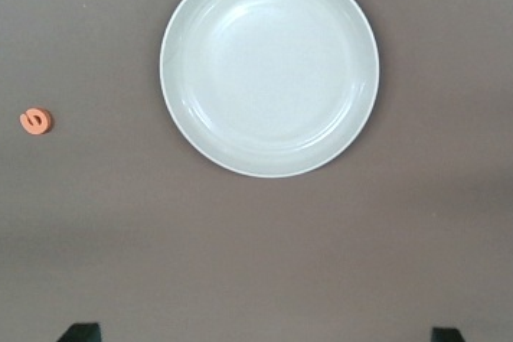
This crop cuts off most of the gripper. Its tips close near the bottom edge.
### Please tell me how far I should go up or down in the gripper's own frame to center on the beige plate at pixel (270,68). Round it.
You need 8 cm up.

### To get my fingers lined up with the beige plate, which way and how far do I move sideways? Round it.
Maybe 2 cm left.

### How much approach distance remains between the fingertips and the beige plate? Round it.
I'd say 37 cm.

